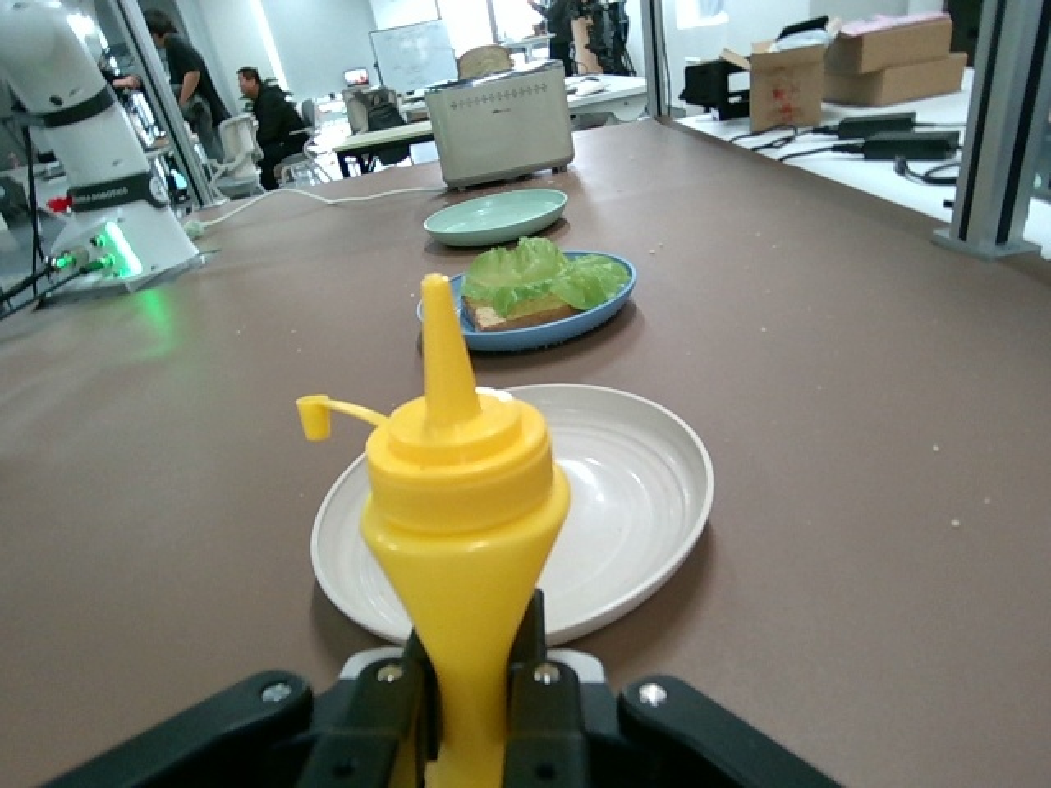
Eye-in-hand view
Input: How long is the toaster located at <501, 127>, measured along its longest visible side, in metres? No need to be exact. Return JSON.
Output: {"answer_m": 0.25}
